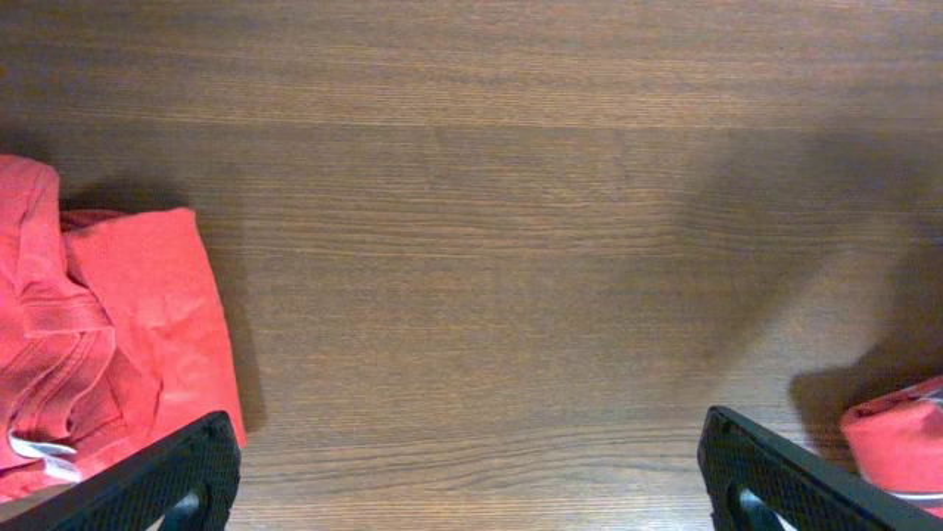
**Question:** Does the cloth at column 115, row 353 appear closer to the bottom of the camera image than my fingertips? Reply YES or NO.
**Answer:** NO

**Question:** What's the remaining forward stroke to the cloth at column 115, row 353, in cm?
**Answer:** 18.6 centimetres

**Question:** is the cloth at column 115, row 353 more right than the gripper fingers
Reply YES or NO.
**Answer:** NO

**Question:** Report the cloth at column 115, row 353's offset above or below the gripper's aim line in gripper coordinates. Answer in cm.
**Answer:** down 11.9 centimetres

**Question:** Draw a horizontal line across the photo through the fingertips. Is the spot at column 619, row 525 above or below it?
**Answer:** below

